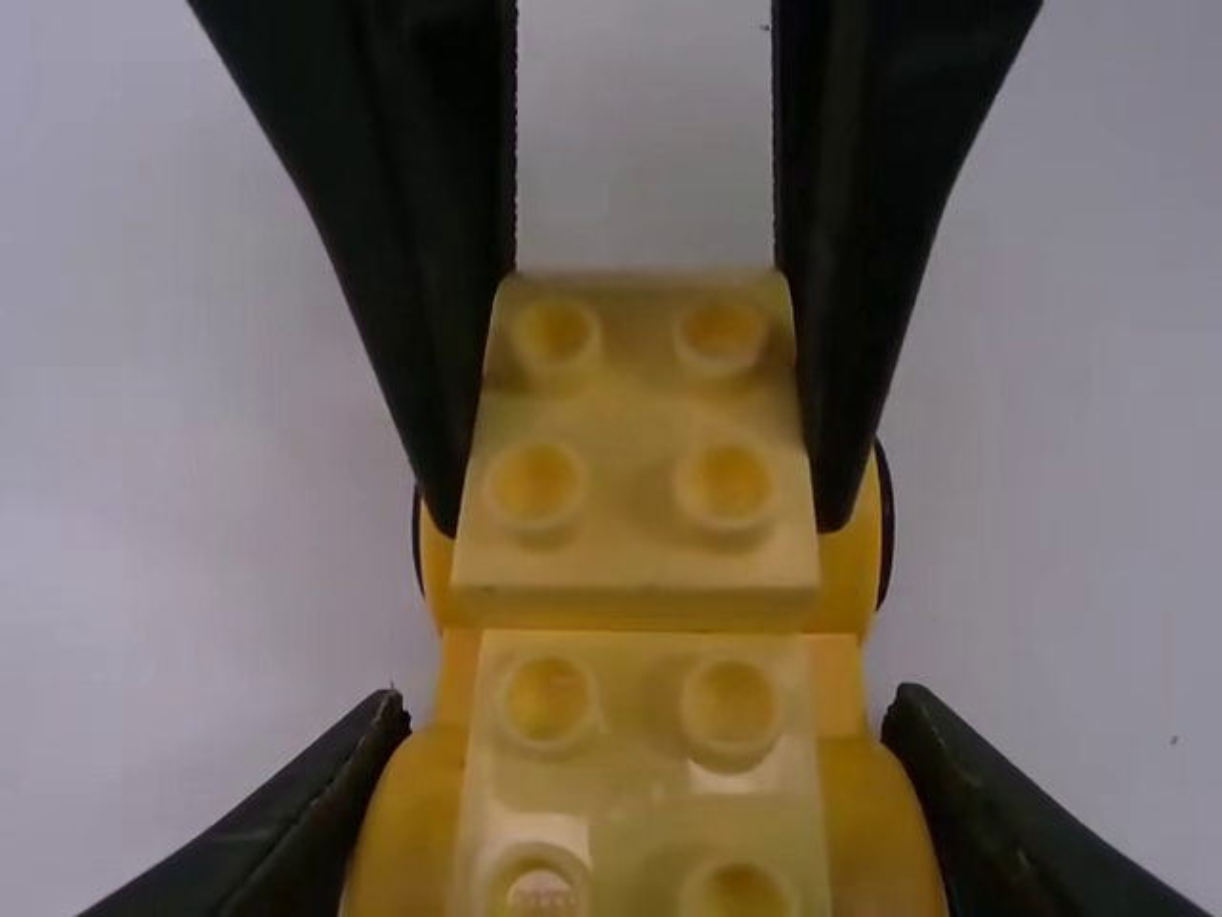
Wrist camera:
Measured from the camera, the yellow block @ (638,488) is 7.0 cm away.
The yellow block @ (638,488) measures 3.2 cm across.
